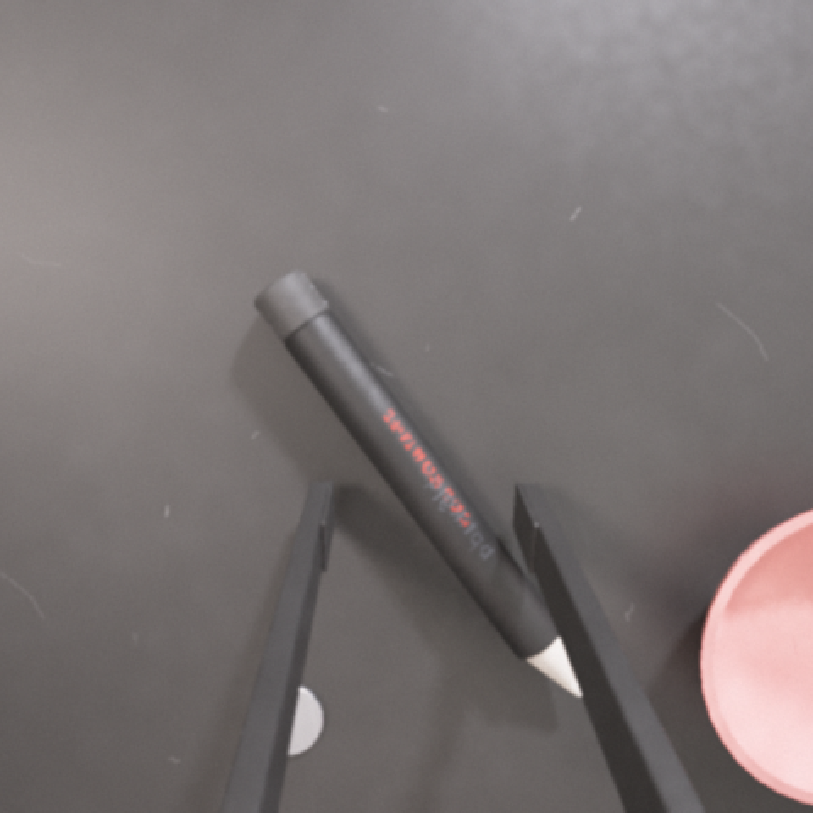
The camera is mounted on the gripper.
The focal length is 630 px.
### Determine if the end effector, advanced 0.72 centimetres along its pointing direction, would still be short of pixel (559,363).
Yes.

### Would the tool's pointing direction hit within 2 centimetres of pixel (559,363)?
No.

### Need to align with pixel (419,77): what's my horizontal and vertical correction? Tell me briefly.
About 0.1 centimetres to the left and 11.1 centimetres up.

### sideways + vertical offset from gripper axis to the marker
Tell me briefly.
0.3 centimetres to the left and 1.2 centimetres up.

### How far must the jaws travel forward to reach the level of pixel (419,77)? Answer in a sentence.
It's 3.6 centimetres.

